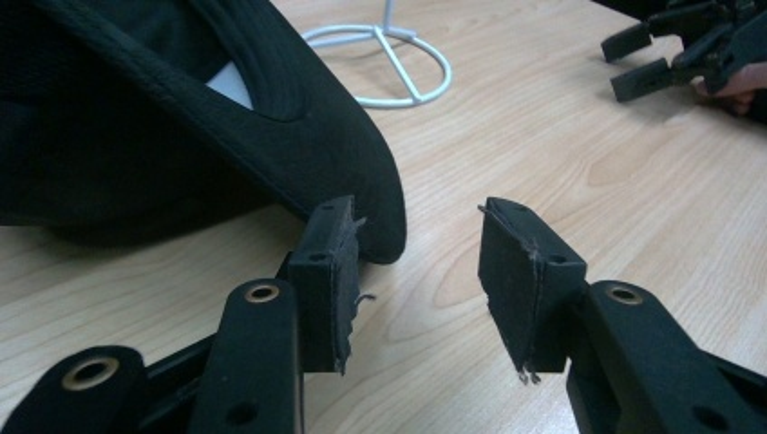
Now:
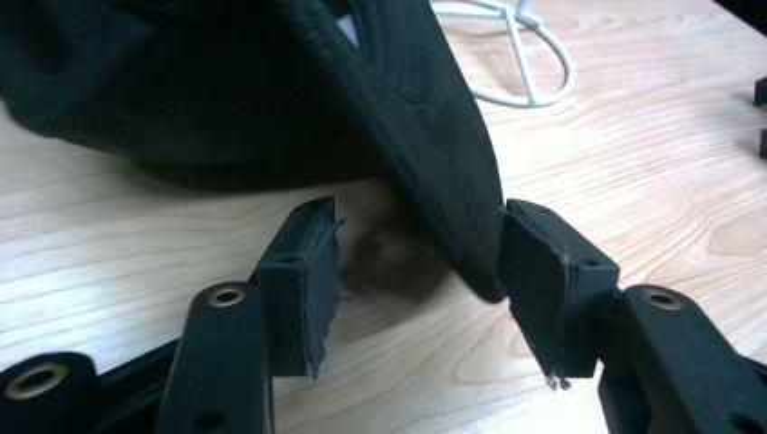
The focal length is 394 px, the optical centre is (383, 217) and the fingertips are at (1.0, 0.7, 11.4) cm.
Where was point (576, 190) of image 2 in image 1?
[468, 163]
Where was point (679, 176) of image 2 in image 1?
[554, 131]
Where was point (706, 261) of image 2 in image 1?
[587, 193]
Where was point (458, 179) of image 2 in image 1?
[351, 180]
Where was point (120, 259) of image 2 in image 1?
[58, 320]
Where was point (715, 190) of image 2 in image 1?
[586, 136]
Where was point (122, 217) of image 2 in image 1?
[52, 284]
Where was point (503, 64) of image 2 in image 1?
[387, 75]
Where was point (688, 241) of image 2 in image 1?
[570, 181]
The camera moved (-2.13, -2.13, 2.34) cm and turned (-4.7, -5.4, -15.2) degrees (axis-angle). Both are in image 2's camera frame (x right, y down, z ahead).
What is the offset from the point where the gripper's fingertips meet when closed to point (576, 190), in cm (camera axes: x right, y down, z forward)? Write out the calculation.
In image 1: (468, 163)
Lens distortion: small
Without the rotation = (468, 163) rotated by (4.7, 5.4, 15.2) degrees = (525, 158)
Disparity in x = 525 - 576 = -51 px
Pixels from centre = 525 - 383 = 142 px
Depth = (focal length * move right - pixels from centre * move ahead) / disparity = (394 * (-2.13) - 142 * 2.34) / (-51) = (-839.22 - 332.28) / (-51) = -1171.5 / (-51) = 23.0 cm
Right of the camera = (x - centre x) * depth / focal length = (576 - 383) * 23.0 / 394 = 11.3 cm
Down from the camera = (y - centre y) * depth / focal length = (190 - 217) * 23.0 / 394 = -1.6 cm
Offset = (right, down, depth) - fingertips = (11.3, -1.6, 23.0) - (1.0, 0.7, 11.4) = (10.3, -2.3, 11.6) cm
Between the fingers? no
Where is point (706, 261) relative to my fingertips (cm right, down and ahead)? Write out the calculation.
In image 1: (587, 193)
Lens distortion: small
Without the rotation = (587, 193) rotated by (4.7, 5.4, 15.2) degrees = (640, 221)
Disparity in x = 640 - 706 = -66 px
Pixels from centre = 640 - 383 = 257 px
Depth = (focal length * move right - pixels from centre * move ahead) / disparity = (394 * (-2.13) - 257 * 2.34) / (-66) = (-839.22 - 601.38) / (-66) = -1440.6 / (-66) = 21.8 cm
Right of the camera: about 18.1 cm
Down from the camera: about 2.5 cm
Offset = (right, down, depth) - fingertips = (18.1, 2.5, 21.8) - (1.0, 0.7, 11.4) = (17.1, 1.8, 10.4) cm
Between the fingers? no
